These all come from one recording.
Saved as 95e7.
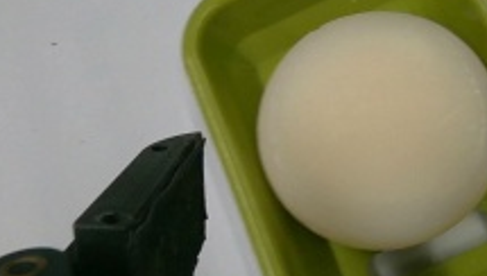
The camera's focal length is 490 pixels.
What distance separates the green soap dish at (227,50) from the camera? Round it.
17 centimetres
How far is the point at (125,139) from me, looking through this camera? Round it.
20 centimetres
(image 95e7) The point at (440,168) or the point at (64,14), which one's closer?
The point at (440,168)
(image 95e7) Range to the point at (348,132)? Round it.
13 centimetres
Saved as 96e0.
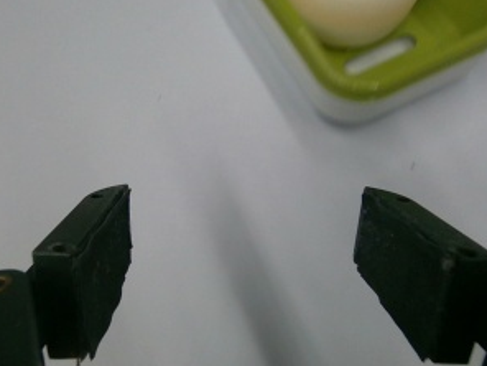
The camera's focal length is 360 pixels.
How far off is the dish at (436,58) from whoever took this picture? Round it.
16 centimetres
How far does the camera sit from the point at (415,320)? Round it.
8 centimetres
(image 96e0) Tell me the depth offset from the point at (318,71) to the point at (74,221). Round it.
-9 centimetres
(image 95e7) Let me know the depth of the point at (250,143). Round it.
15 centimetres
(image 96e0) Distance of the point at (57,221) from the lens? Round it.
18 centimetres
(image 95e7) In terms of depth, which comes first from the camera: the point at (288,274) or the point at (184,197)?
The point at (184,197)
